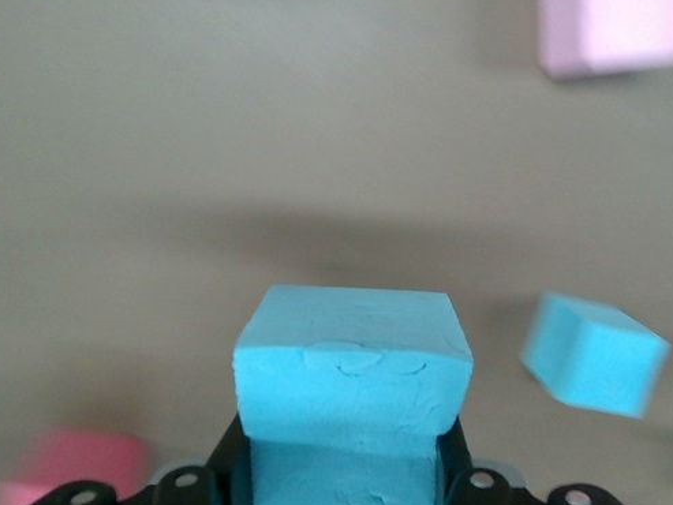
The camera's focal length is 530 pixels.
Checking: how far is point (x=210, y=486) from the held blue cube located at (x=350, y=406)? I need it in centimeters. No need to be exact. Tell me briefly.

roughly 4 centimetres

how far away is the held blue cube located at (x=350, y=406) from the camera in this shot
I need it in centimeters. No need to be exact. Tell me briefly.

15 centimetres.

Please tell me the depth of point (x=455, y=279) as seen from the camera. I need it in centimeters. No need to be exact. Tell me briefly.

Approximately 38 centimetres.

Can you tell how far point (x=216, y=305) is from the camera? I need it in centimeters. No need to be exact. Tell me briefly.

Depth: 38 centimetres.

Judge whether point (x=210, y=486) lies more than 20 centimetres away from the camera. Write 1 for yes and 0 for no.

0

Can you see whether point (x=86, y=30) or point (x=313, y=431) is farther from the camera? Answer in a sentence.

The farther one is point (x=86, y=30).

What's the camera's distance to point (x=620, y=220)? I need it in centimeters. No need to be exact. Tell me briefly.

38 centimetres.

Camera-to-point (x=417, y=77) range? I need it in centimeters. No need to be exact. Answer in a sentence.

Its depth is about 34 centimetres.

